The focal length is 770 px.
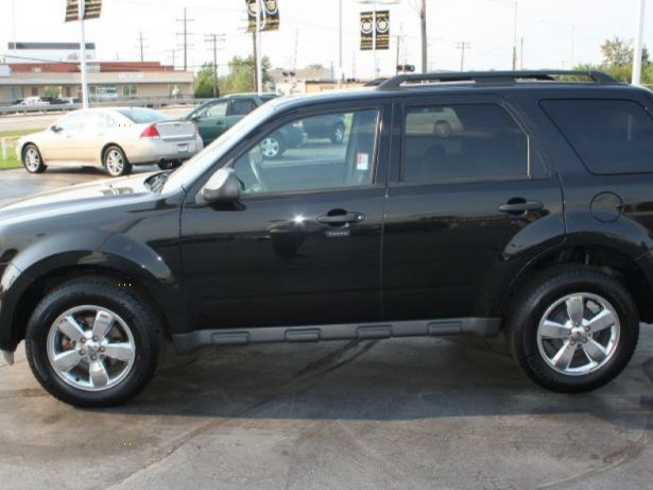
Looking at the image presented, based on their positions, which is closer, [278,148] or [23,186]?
[278,148]

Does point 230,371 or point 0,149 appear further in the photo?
point 0,149

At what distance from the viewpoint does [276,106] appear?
503cm

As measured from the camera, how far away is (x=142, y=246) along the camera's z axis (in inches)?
184

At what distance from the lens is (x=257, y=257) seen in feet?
15.5

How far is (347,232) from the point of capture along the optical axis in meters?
4.72

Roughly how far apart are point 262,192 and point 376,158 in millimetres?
744

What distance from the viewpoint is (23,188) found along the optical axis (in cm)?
1532

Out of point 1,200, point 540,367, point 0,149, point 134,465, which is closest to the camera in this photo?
point 134,465

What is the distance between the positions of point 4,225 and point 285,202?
1.75 m

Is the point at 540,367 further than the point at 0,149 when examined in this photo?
No

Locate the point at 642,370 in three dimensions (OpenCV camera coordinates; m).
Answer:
(2.21, 0.87, 5.40)

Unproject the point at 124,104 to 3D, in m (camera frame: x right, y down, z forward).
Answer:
(-19.42, -13.50, 74.38)

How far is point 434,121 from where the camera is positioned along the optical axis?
193 inches

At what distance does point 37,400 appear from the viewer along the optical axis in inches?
198

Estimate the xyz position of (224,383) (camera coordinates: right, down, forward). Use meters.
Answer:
(-0.69, 0.94, 5.29)

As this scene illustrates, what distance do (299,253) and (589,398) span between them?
6.82 ft

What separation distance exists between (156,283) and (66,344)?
0.70m

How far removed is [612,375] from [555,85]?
1.93 metres

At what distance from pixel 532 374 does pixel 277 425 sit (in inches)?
65.0

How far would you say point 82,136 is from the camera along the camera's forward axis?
17430 millimetres

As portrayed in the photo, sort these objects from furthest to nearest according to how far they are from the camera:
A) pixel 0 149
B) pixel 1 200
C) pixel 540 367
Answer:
pixel 0 149, pixel 1 200, pixel 540 367

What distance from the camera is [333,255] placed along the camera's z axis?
4732 mm
